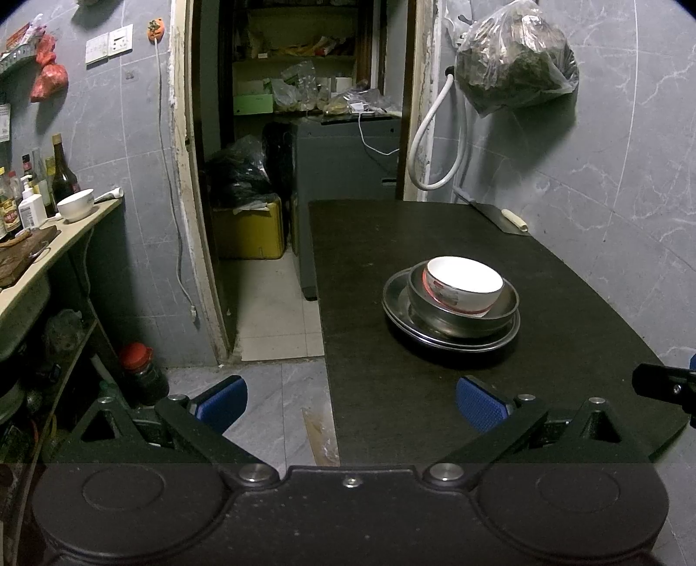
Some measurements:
distance from camera to the black table at (435, 227) = 635 millimetres.
cleaver position in the image = (494, 215)
the bag at (516, 57) vs pixel (215, 112) nearer camera = The bag at (516, 57).
sensor-to-steel plate at (394, 301) distance = 374 millimetres.
